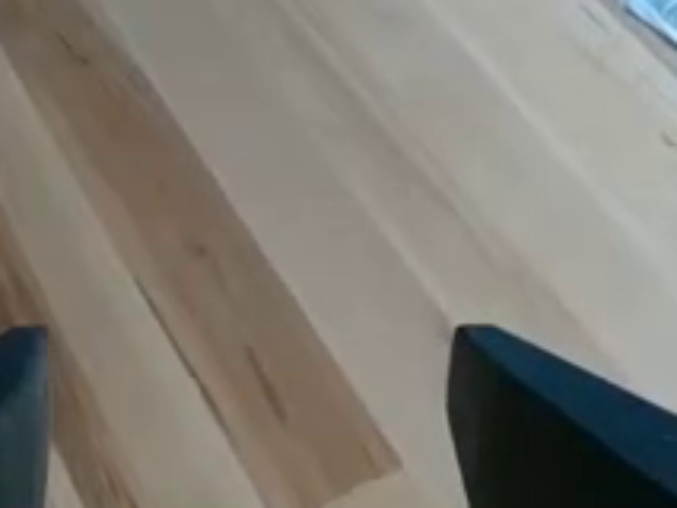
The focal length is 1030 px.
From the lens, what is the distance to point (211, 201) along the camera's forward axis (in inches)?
13.03

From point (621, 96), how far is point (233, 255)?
7.74 inches

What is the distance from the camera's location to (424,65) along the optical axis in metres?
0.408

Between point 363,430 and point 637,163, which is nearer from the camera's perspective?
point 363,430

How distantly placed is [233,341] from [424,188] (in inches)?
3.95

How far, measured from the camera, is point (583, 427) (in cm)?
8.4

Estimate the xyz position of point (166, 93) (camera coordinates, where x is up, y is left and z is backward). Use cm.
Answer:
(5.6, 6.0, -35.2)

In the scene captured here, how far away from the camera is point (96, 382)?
278mm

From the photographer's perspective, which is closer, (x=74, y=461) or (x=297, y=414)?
(x=74, y=461)

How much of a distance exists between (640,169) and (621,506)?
1.148 feet

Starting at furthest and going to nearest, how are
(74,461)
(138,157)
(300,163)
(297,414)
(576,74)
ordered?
1. (576,74)
2. (300,163)
3. (138,157)
4. (297,414)
5. (74,461)

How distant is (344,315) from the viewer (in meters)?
0.322

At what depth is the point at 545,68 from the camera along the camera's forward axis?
0.432 m

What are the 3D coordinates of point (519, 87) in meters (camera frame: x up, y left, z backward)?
(0.066, -0.070, -0.419)

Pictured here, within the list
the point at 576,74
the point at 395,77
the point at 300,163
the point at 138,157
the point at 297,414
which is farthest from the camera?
the point at 576,74

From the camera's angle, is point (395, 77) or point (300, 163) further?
point (395, 77)

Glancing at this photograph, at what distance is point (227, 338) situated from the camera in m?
0.302

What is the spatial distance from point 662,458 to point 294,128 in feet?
0.958

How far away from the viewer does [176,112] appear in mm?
349

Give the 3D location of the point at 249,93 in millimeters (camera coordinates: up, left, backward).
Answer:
(58, 32, -366)

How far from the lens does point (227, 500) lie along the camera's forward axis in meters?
0.273

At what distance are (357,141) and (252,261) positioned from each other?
0.072 metres
